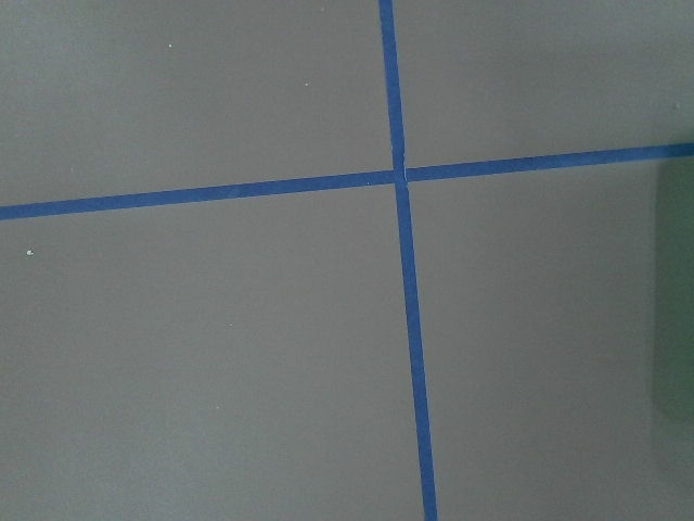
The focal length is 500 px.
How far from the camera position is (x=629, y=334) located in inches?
14.55

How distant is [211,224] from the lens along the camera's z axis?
37.1 cm

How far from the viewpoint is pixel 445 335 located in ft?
1.219

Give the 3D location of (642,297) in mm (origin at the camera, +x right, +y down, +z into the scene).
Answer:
(216, 25, 369)

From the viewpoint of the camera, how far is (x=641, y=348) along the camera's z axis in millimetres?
370

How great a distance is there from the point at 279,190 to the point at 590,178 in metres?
0.227

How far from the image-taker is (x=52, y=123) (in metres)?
0.370

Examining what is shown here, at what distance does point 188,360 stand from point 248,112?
7.42 inches

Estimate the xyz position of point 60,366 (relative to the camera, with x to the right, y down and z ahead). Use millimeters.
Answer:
(-215, 77, 376)

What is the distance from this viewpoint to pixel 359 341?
0.372 metres

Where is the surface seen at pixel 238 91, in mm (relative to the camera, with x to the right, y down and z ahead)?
(-80, -125, 368)

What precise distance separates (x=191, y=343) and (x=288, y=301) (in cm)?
7.9

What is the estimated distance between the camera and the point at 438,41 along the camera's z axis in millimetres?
364

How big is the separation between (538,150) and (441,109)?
7.6cm

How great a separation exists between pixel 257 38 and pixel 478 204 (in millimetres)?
201

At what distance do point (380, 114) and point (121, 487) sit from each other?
1.108 feet

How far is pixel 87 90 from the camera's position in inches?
14.54

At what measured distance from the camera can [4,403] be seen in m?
0.378
